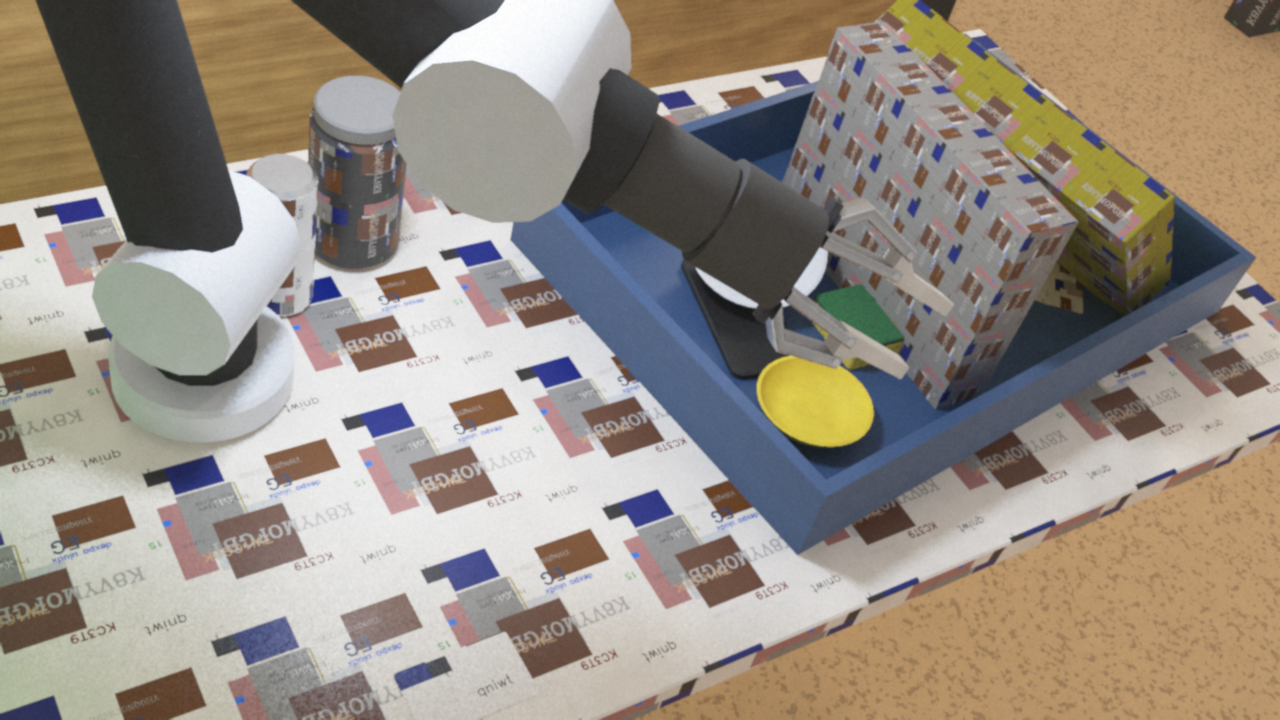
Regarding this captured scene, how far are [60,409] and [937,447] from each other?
678mm

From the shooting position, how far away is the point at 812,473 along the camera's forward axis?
1.036m

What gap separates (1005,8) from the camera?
3.318 m

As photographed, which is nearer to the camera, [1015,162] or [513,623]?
[513,623]

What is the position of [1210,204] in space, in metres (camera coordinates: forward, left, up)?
(2.916, -1.205, 0.328)

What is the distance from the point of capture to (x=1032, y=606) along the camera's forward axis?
6.808 feet

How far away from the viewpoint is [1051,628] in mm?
2054

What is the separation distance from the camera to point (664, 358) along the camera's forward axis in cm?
112.7

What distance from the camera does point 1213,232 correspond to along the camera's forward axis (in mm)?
1360

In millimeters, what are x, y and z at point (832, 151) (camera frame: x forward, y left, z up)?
(1262, -176, 191)

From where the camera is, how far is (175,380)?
1.025 m

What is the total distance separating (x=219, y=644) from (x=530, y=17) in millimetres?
474

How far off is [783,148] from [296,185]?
22.18 inches

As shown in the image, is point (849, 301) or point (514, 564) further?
point (849, 301)

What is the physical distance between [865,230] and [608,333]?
0.257 meters

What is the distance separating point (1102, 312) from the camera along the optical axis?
1355 mm

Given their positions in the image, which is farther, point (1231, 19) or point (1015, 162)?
point (1231, 19)
